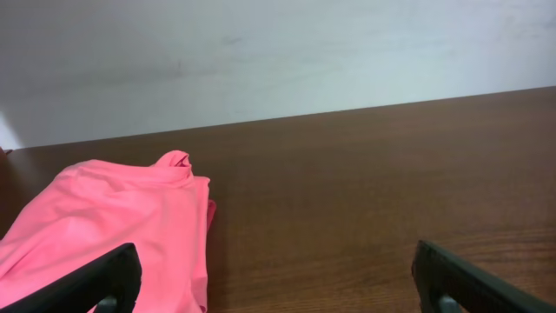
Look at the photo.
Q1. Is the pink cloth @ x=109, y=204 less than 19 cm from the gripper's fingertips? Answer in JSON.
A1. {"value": false}

